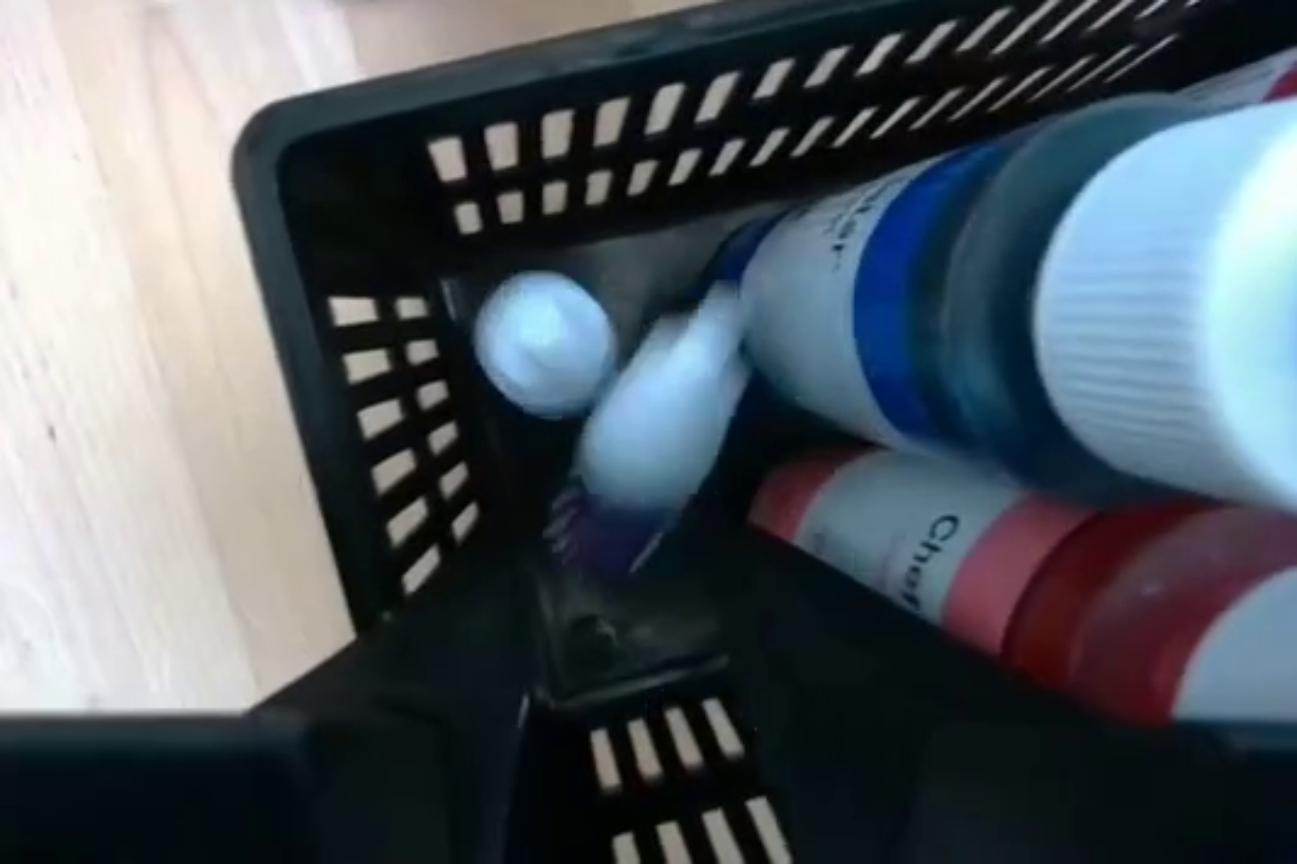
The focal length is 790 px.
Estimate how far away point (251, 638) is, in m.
0.14
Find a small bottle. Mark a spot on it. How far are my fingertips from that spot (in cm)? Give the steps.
Where the fingertips would meet: pixel (635, 555), depth: about 10.9 cm
Small bottle: pixel (1186, 312), depth: about 4.9 cm
Ahead = object depth - fingertip depth = 4.9 - 10.9 = -6.0 cm
Right of the fingertips: about 2.9 cm
Down from the fingertips: about -2.5 cm
Total distance = sqrt(ahead^2 + right^2 + down^2) = sqrt((-6.0)^2 + 2.9^2 + (-2.5)^2) = 7.1 cm
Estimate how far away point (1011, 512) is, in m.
0.08
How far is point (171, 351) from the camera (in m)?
0.14
